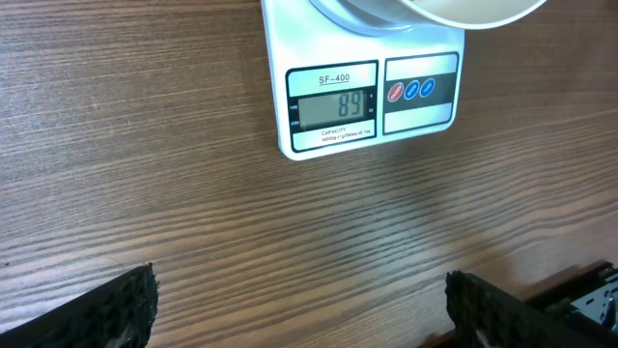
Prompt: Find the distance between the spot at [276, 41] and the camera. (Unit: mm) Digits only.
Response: 186

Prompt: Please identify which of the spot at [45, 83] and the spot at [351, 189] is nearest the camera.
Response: spot at [45, 83]

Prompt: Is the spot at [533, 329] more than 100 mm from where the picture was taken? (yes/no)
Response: no

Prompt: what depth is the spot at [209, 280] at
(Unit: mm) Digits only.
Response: 233

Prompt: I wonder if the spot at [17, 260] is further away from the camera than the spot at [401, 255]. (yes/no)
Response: no

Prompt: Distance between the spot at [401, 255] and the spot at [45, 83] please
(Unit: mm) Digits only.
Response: 292

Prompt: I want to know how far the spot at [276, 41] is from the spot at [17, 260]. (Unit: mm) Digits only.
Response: 203

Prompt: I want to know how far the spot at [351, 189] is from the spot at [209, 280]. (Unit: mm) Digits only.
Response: 130

